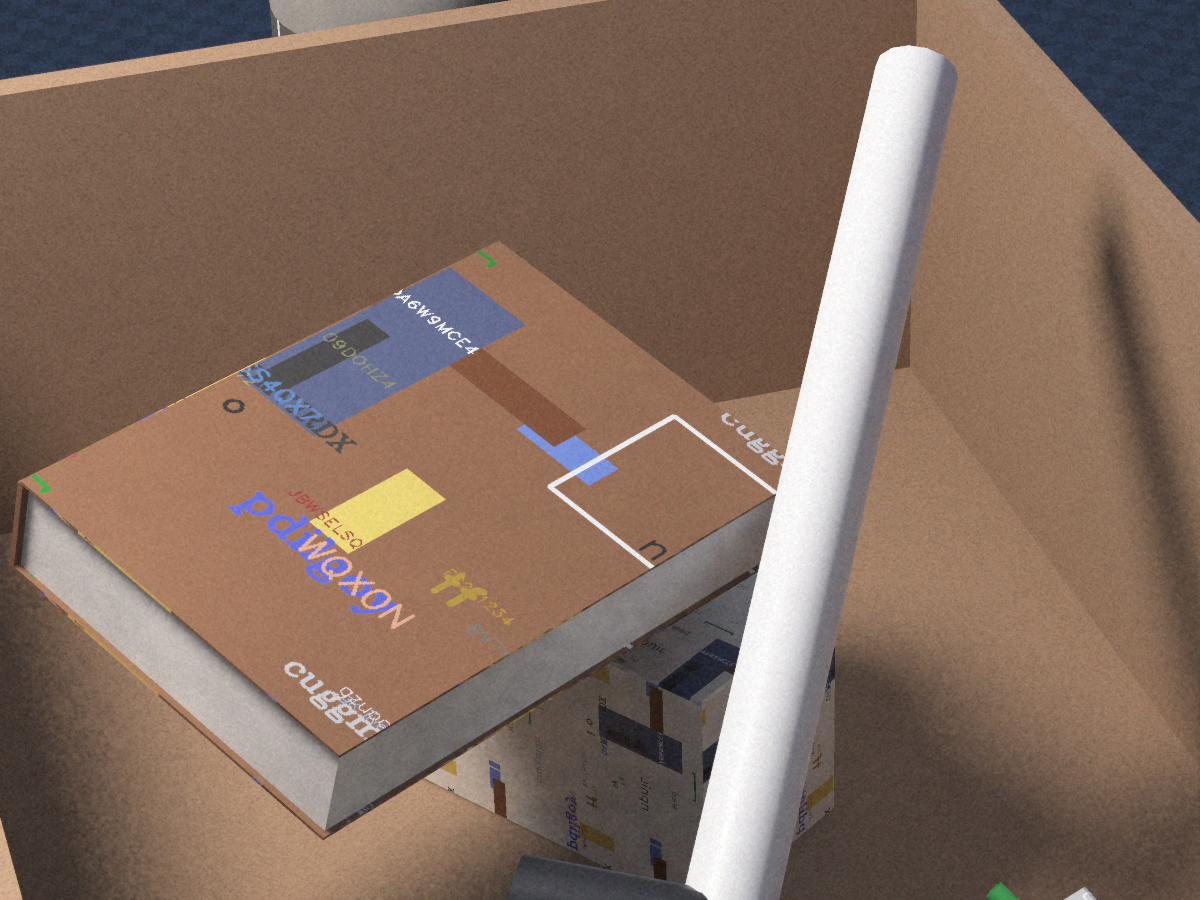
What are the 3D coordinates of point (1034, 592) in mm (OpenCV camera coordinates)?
(145, 48, 1263)

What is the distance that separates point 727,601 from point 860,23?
268 mm

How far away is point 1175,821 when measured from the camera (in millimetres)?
1158

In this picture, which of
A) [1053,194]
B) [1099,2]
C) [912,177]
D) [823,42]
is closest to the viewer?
[912,177]

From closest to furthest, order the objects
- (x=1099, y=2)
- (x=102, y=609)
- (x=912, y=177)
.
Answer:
(x=102, y=609), (x=912, y=177), (x=1099, y=2)

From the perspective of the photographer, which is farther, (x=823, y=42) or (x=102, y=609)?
(x=823, y=42)

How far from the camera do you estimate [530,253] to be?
4.310 feet

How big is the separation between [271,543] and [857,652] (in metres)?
0.288

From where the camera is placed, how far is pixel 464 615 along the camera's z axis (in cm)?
100.2

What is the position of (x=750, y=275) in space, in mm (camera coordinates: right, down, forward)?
(54, -62, 1345)

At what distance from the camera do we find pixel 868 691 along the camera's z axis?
1.219 m

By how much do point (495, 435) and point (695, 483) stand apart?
5.8 centimetres

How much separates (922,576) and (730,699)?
26.9cm

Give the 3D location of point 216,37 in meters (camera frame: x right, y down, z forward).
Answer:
(-0.308, -0.331, 3.035)

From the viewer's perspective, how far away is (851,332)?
1068 mm

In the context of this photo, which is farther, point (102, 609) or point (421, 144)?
point (421, 144)

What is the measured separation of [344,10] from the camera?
50.06 inches

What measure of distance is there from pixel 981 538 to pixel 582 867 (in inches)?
13.42

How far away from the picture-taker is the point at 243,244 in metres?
1.279

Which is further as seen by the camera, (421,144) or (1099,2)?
(1099,2)

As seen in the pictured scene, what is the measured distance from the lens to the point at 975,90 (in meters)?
1.267

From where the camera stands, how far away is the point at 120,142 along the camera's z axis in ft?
4.085

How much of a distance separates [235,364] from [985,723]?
291 mm
